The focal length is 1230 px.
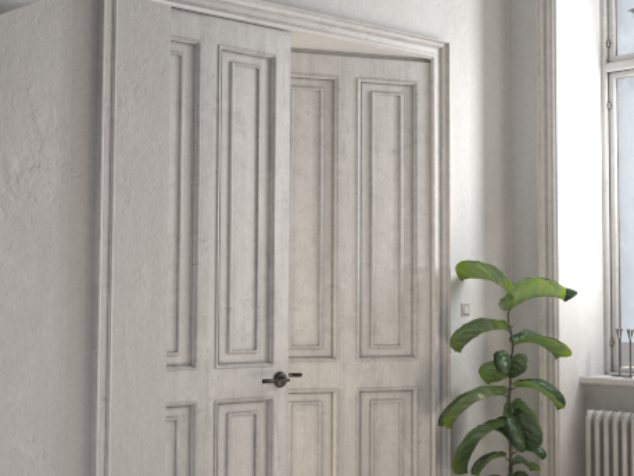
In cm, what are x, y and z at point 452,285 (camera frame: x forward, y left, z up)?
(727, -81, -28)

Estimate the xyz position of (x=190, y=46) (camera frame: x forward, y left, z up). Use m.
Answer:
(6.10, 0.63, 0.95)

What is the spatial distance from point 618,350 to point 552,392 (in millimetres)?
940

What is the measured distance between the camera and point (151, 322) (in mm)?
5837

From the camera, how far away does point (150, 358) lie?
5826mm

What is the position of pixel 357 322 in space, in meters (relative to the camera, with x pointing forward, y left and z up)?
(6.99, -0.23, -0.48)

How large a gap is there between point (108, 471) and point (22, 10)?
6.90ft

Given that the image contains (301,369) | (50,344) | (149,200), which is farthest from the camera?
(301,369)

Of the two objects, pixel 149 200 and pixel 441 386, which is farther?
pixel 441 386

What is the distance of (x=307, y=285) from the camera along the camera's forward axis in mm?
6936

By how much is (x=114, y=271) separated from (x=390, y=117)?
2.16m

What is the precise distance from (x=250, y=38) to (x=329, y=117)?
880 millimetres

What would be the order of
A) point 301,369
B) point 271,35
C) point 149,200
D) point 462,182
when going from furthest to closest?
point 462,182 → point 301,369 → point 271,35 → point 149,200

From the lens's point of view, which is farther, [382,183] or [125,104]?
[382,183]

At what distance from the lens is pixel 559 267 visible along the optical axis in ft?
24.2

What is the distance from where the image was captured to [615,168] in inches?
302

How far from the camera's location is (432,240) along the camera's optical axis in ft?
23.5

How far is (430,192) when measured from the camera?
7187 mm

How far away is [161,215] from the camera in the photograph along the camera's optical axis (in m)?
5.90

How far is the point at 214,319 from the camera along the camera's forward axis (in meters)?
6.11

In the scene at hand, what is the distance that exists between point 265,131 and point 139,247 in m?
1.02

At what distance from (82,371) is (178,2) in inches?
72.3

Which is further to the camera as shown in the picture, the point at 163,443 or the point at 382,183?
the point at 382,183
